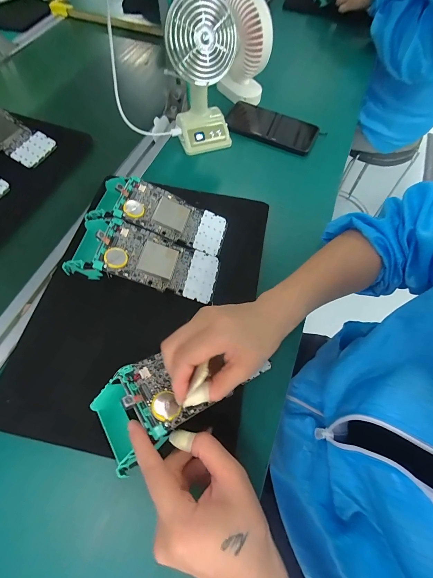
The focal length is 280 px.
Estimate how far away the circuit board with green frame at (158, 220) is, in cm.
36.2
